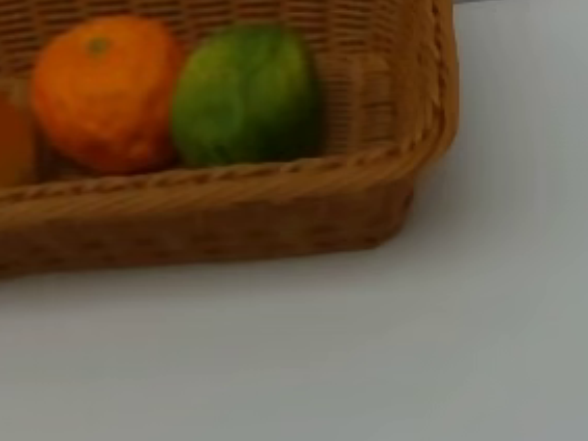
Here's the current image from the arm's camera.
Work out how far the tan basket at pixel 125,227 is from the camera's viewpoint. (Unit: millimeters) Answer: Close to 522mm.
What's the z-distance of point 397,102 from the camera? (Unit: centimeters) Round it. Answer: I'd say 59cm.
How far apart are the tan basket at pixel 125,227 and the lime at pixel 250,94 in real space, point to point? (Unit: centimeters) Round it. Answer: Approximately 8cm.
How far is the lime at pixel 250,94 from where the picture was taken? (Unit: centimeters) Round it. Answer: About 53cm from the camera.
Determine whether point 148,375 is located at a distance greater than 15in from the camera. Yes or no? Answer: yes
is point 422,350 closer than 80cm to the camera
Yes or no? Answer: yes
